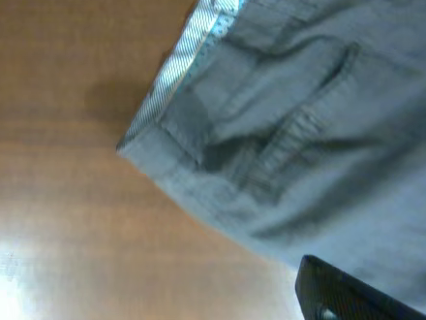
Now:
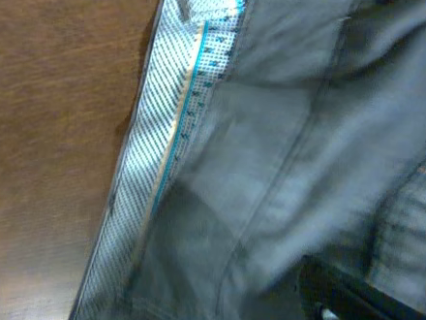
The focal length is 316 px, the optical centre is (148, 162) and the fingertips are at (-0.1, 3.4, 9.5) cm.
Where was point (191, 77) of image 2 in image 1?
[207, 35]
